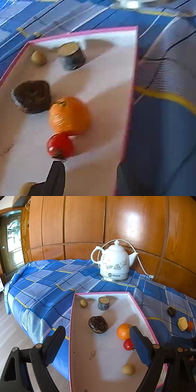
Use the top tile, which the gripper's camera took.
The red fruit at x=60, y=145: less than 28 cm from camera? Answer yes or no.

Yes.

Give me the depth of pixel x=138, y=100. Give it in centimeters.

It's 22.8 cm away.

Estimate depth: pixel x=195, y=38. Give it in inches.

Approximately 10.6 in.

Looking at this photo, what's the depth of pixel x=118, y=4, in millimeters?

Close to 410 mm.

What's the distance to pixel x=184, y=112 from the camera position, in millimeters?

It's about 175 mm away.

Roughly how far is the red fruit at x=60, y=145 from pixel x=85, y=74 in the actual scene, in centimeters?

About 11.9 cm.

